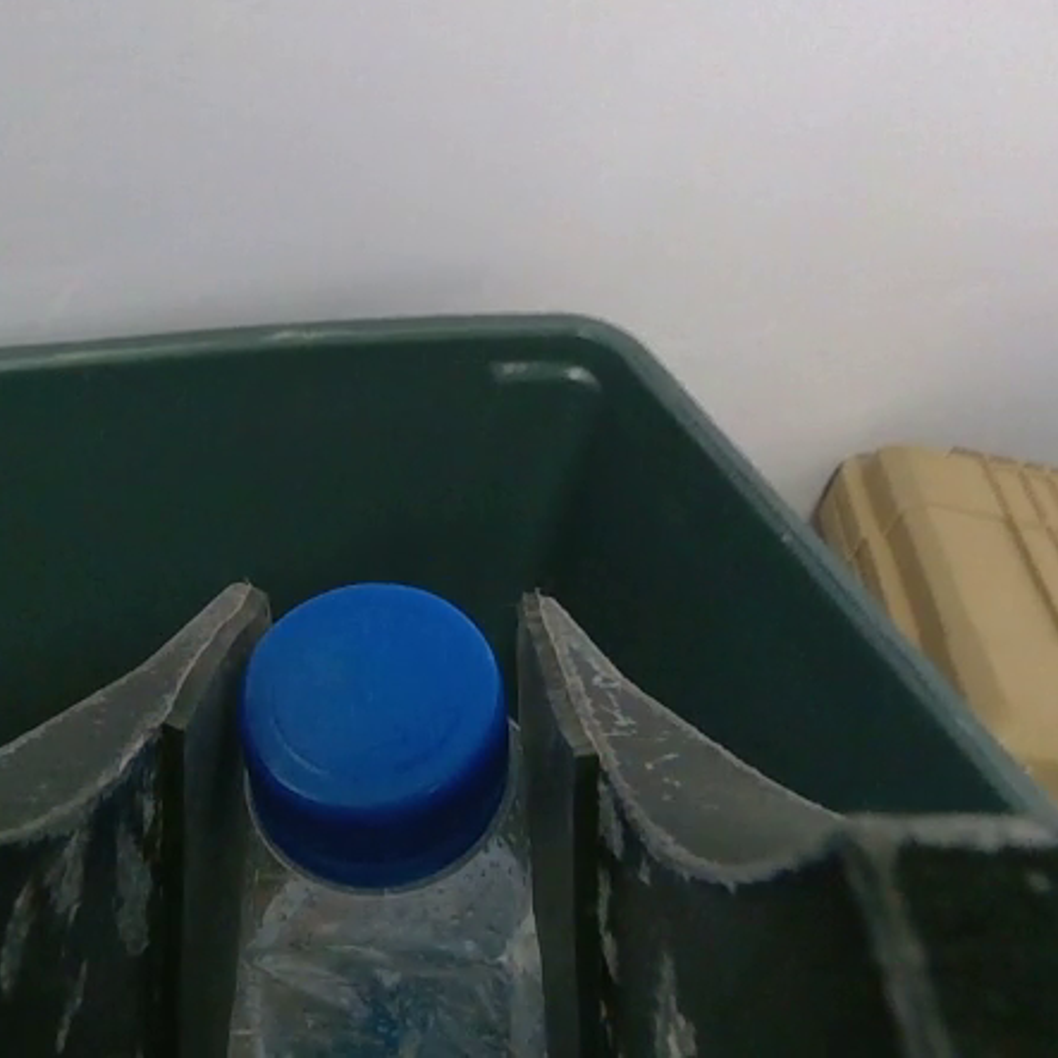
the blue cap aperture needed (mm) = 27
